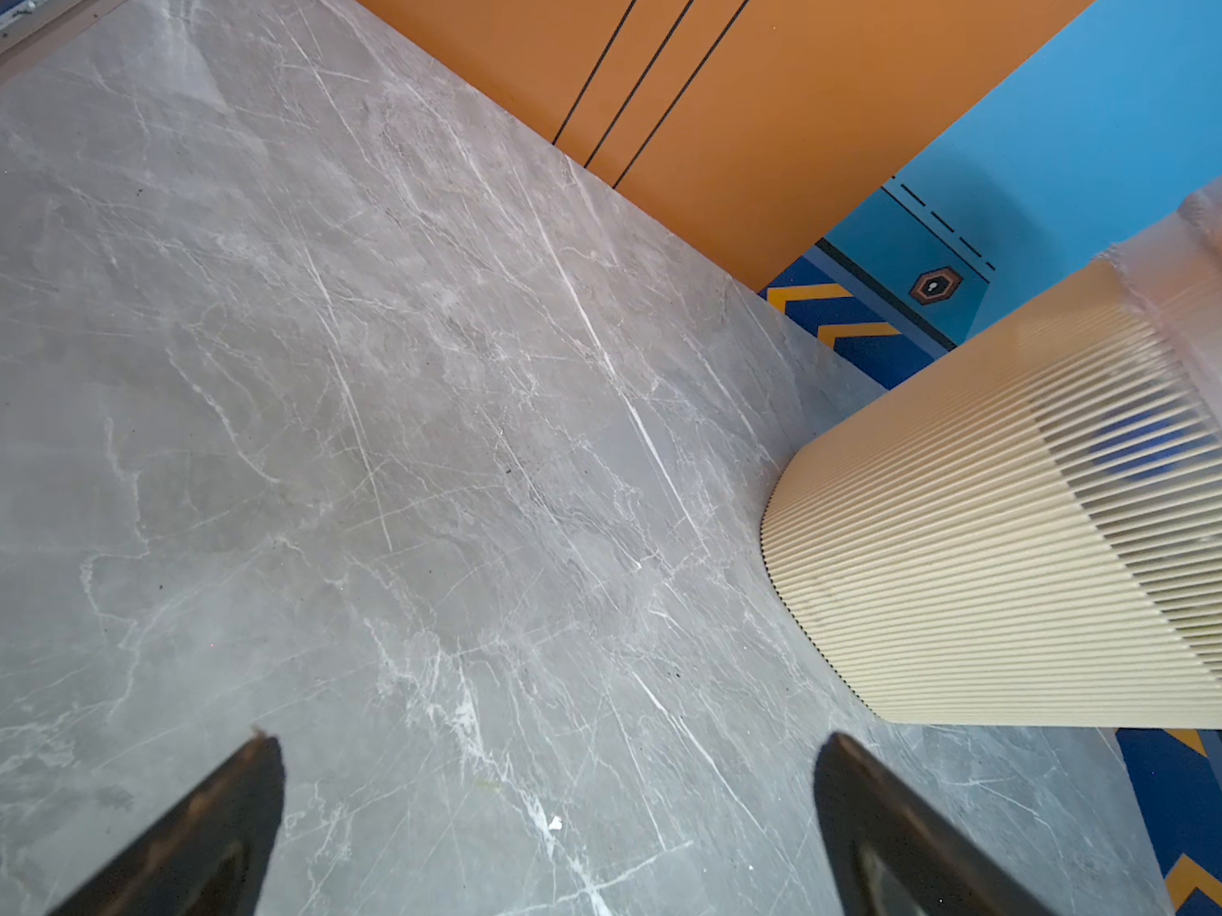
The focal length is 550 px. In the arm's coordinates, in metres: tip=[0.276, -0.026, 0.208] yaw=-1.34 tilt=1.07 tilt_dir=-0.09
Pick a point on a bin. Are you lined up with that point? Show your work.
Bin: at (1020, 549)
Where the gripper would land if lowered vertically: (322, 784)
Error right in the image ~ 0.311 m
Error up in the image ~ 0.099 m
Image right, in the arm's axes = (cos(yaw), sin(yaw)) = (cos(-1.34), sin(-1.34)) = (0.229, -0.973)
Image up, in the arm's axes = (-sin(yaw), cos(yaw)) = (0.973, 0.229)
Move = error right * image right + error up * image up = 0.311 * (0.229, -0.973) + 0.099 * (0.973, 0.229) = (0.168, -0.280) m
Target = tip + move = (0.276, -0.026) + (0.168, -0.280) = (0.444, -0.306) m
Length of the move = sqrt(0.168**2 + (-0.280)**2) = 0.327 m
Lined up (within 0.02 m)? 0.327 >= 0.02, so no
